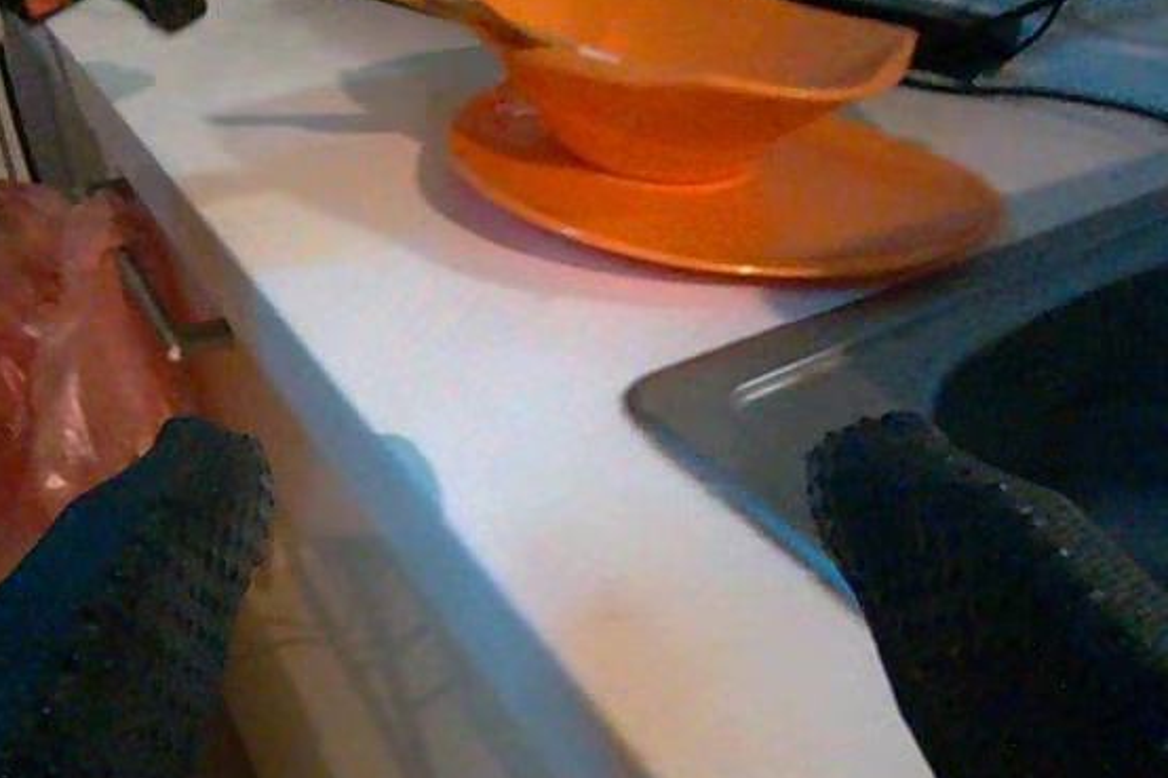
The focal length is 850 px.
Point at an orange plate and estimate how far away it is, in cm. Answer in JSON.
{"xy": [918, 211], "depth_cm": 33.7}
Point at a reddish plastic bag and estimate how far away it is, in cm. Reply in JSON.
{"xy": [79, 389], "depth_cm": 43.4}
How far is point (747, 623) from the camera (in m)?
0.187
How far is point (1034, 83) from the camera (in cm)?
51.4
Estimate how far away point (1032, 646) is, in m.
0.067
